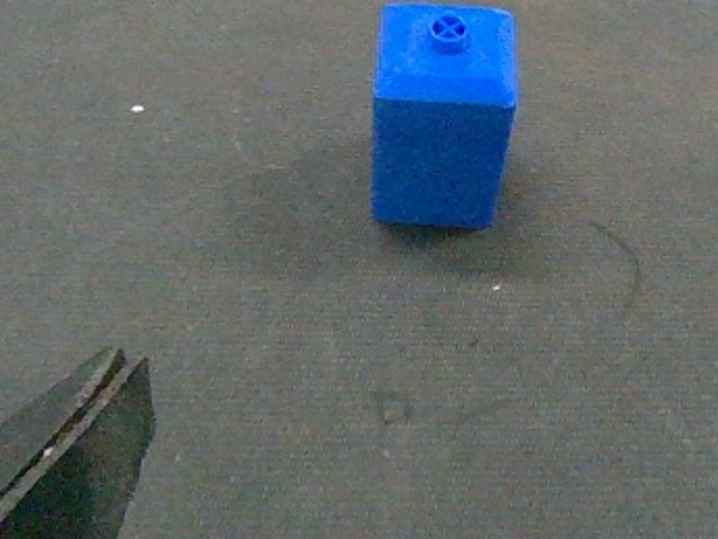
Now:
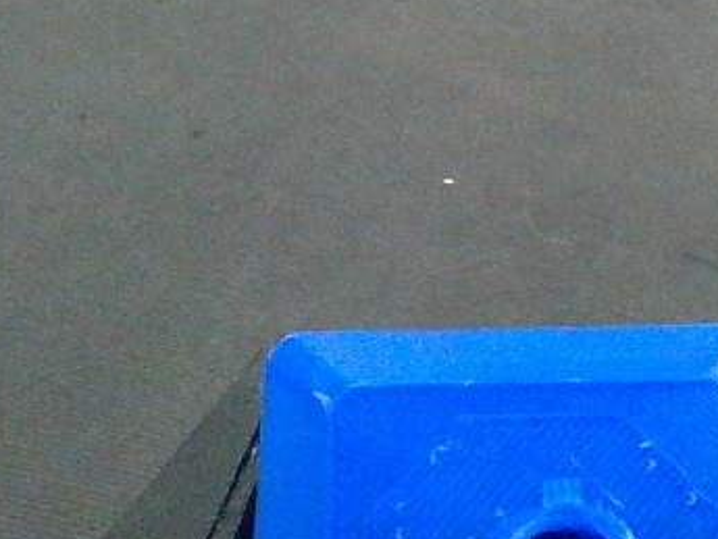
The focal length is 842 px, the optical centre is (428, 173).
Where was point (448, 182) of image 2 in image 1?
[136, 109]
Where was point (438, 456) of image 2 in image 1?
moved
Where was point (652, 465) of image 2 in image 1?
moved
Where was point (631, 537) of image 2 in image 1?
moved
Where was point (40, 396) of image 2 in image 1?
out of view
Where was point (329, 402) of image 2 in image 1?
moved
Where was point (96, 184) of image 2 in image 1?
out of view
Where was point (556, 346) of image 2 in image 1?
moved
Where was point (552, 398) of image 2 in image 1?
moved
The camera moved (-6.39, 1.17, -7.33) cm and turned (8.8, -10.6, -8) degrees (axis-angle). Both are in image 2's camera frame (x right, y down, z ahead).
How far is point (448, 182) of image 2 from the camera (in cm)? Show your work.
Same point in image 1: (136, 109)
Lens distortion: small
Corrected for the turn = (136, 109) rotated by (-8.8, 10.6, 8) degrees = (304, 211)
Shift in x = 304 − 448 = -144 px
Pixels from centre = 304 − 428 = -124 px
Depth = (focal length × move right − pixels from centre × move ahead) ÷ shift = (842 × (-6.39) − (-124) × (-7.33)) ÷ (-144) = (-5380.38 − 908.92) ÷ (-144) = -6289.3 ÷ (-144) = 43.7 cm
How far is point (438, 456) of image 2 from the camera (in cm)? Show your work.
Same point in image 1: it moved, so can't triangulate
Depth by eye ≈ 6.7 cm
